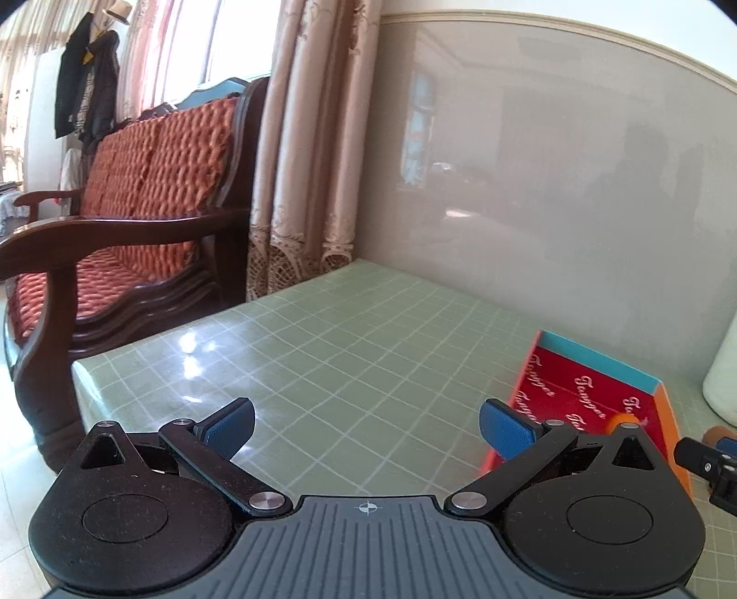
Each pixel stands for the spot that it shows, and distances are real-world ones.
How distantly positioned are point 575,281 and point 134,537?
59.8cm

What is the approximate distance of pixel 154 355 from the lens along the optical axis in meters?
0.283

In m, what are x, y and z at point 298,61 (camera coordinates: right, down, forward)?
(-0.124, -0.453, 0.474)

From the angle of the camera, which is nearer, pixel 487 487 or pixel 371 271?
pixel 487 487

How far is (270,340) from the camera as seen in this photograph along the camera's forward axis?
1.136ft

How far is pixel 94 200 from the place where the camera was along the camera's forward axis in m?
1.158

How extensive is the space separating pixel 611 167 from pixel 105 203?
5.287 feet

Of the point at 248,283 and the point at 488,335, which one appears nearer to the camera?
the point at 488,335

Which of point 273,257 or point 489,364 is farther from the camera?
point 273,257

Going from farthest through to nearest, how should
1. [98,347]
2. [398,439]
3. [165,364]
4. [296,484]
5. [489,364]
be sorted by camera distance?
[98,347]
[489,364]
[165,364]
[398,439]
[296,484]

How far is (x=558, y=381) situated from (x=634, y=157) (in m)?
0.384

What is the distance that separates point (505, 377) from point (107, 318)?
66.1cm

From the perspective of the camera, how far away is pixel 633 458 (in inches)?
2.82

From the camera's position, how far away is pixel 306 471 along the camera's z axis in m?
0.209

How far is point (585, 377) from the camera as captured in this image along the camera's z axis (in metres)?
0.320

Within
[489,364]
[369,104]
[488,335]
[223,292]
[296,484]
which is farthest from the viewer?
[223,292]

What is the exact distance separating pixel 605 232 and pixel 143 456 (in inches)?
23.54

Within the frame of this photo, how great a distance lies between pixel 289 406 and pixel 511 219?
464 millimetres

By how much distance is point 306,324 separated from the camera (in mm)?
390

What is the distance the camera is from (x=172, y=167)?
29.77 inches

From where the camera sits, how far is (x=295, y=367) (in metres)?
0.313

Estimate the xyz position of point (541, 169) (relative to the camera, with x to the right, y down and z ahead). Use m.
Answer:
(0.281, -0.241, 0.471)

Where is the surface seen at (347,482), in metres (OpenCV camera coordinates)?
(-0.014, 0.107, 0.207)
